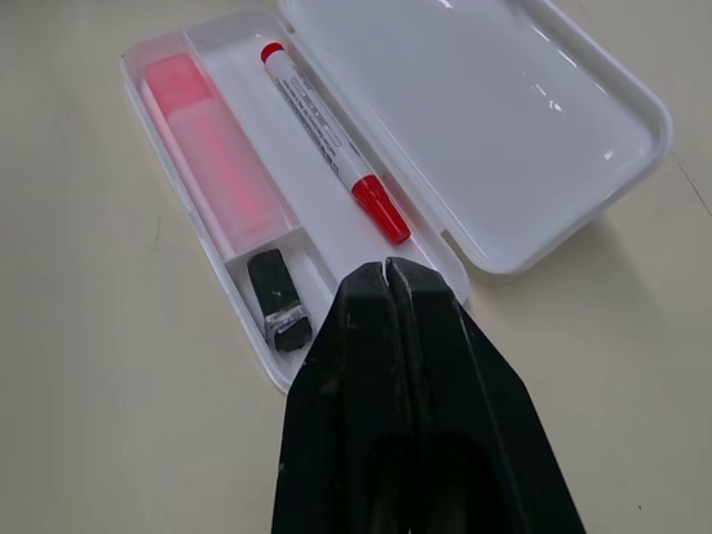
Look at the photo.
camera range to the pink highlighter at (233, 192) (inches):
8.7
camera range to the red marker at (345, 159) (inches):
9.1
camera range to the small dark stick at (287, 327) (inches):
7.4
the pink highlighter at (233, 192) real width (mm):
34
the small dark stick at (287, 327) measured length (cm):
4.0
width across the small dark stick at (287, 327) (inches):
0.6
